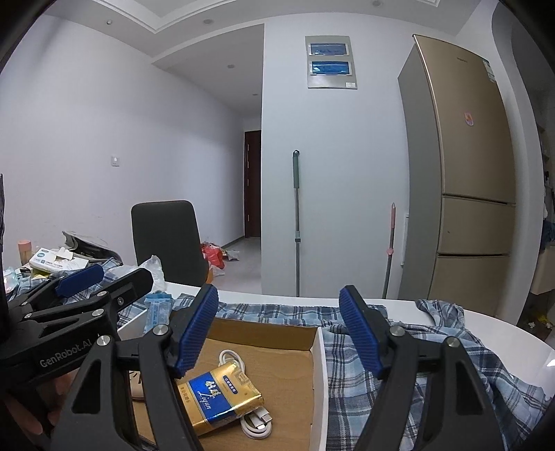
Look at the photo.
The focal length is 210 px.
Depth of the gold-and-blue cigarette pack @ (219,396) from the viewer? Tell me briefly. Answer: I'd estimate 13.7 centimetres.
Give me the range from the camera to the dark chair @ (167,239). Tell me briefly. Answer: Approximately 95.6 centimetres.
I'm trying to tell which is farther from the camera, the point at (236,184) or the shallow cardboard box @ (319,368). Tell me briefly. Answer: The more distant is the point at (236,184).
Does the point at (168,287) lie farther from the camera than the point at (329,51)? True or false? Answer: false
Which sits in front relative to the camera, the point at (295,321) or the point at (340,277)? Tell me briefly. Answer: The point at (295,321) is closer to the camera.
